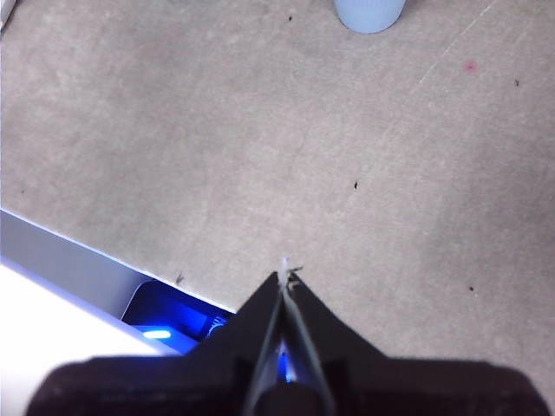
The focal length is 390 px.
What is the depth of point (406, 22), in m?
0.331
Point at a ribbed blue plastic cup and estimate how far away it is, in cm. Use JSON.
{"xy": [365, 16], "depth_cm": 31.1}
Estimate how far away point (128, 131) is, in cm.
35.6
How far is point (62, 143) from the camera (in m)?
0.364
